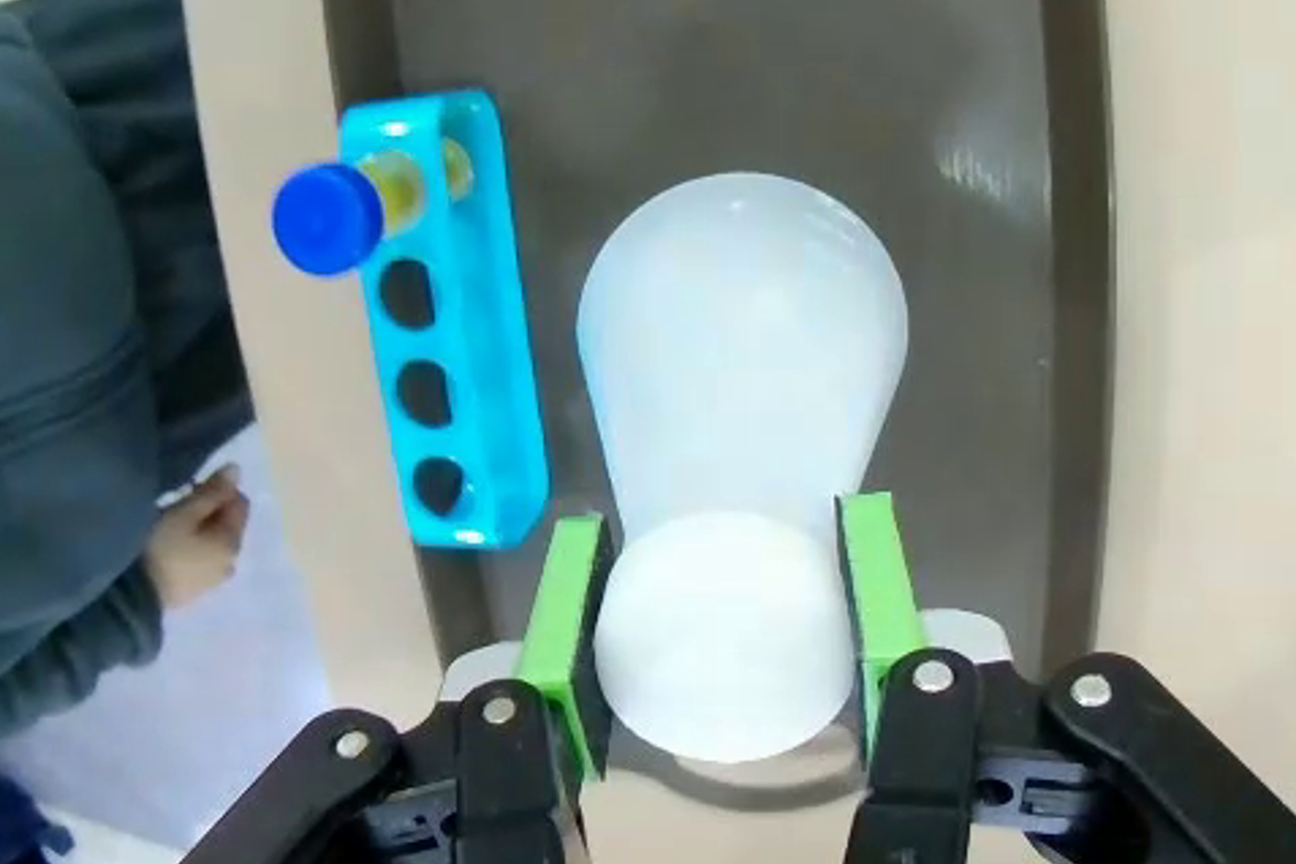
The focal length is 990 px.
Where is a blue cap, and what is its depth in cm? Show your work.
Pixel: (327, 218)
Endpoints: (328, 164), (328, 275)
Span in pixels = 275 − 164 = 111 px
True span ≈ 3.4 cm
Depth = focal length × true span / span in pixels = 990 × 3.4 / 111 = 30.3 cm
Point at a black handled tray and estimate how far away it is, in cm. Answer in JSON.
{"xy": [1039, 175], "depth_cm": 34.4}
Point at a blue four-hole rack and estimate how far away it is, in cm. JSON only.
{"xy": [444, 379], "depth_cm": 37.4}
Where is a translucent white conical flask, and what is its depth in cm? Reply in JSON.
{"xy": [740, 343], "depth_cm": 18.9}
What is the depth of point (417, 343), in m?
0.353
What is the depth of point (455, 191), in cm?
34.7
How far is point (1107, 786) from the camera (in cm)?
8.7
